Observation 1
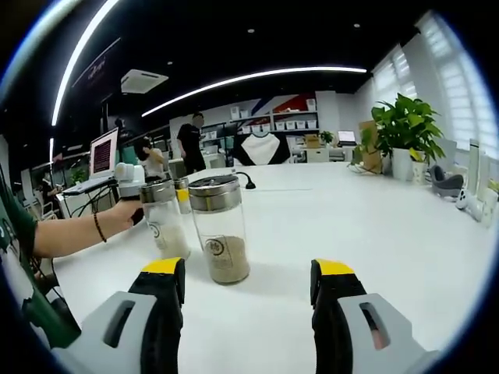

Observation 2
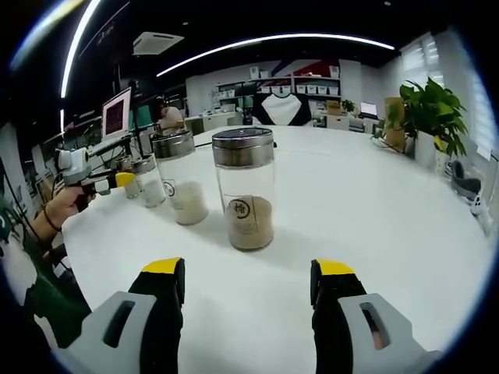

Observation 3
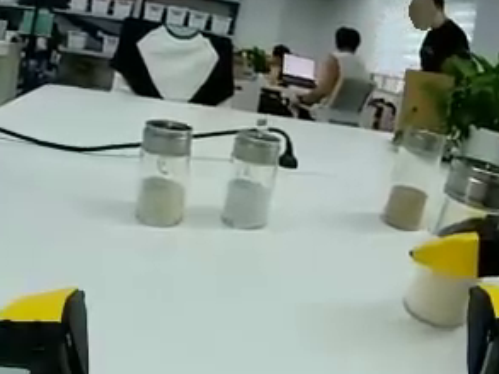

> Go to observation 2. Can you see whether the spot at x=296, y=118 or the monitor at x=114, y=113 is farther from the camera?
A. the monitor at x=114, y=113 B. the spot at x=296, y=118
B
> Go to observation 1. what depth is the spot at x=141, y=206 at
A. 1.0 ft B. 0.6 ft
A
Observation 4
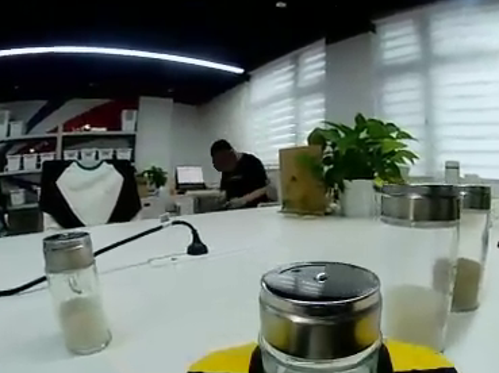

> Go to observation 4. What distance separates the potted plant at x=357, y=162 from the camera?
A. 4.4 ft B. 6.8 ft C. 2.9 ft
C
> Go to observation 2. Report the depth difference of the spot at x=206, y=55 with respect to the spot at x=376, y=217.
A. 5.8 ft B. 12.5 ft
B
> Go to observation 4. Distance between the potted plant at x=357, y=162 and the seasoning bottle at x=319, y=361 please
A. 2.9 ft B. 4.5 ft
A
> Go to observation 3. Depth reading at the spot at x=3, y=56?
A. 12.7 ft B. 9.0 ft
B
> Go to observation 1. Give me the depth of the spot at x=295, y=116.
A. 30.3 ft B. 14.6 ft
B
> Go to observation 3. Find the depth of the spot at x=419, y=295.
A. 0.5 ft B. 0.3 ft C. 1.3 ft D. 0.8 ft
D
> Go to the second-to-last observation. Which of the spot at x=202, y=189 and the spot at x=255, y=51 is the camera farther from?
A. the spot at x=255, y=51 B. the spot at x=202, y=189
A
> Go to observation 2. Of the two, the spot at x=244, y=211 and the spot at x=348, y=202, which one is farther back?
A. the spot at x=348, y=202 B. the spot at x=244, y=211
A
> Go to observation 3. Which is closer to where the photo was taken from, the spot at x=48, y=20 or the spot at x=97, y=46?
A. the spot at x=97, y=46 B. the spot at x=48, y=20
B
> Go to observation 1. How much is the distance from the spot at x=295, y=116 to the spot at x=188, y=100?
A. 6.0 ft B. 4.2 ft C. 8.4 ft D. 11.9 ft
D
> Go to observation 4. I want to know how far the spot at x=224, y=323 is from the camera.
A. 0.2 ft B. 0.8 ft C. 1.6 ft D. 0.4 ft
B
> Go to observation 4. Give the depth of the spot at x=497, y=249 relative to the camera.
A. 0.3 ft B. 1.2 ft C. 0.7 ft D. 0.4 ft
B
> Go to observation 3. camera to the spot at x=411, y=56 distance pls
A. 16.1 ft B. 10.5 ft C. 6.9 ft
B
